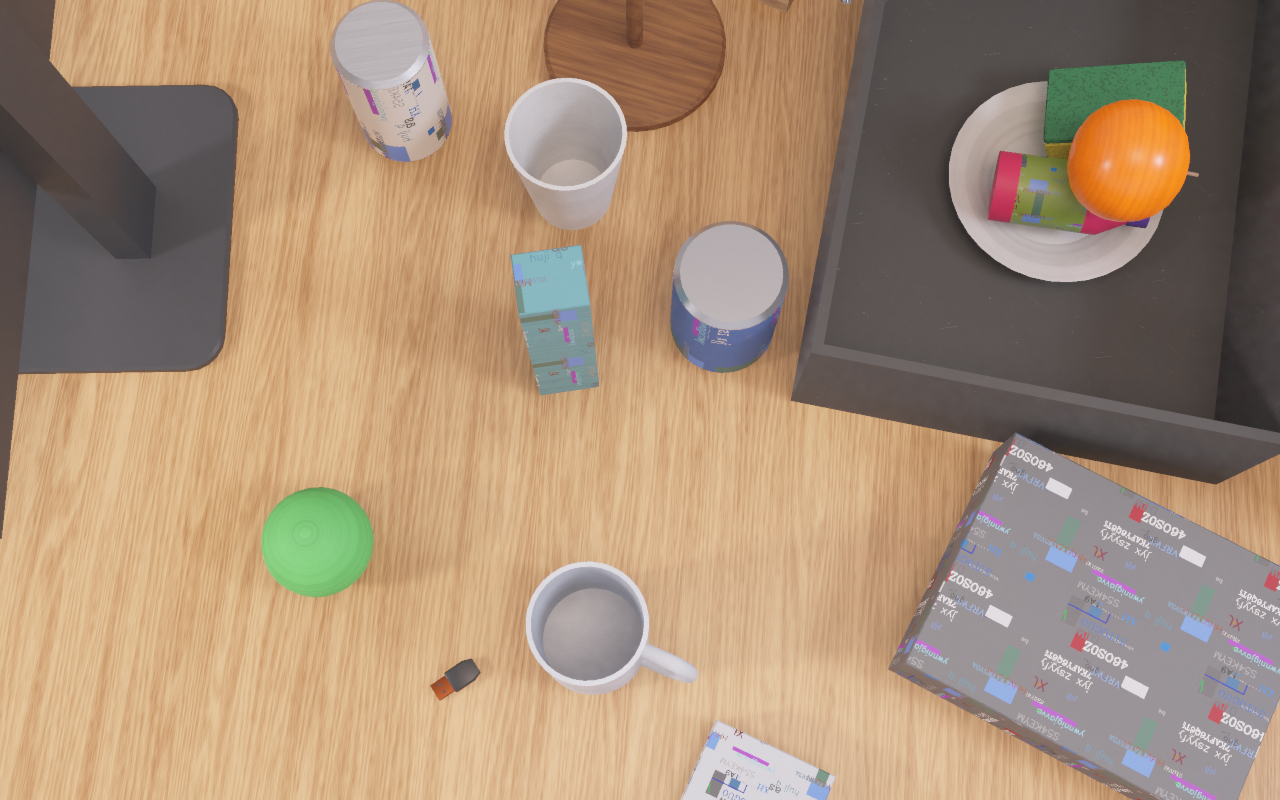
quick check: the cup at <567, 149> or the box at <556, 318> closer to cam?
It's the box.
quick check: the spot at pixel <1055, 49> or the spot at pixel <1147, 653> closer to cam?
It's the spot at pixel <1147, 653>.
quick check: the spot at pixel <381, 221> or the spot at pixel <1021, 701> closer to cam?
It's the spot at pixel <1021, 701>.
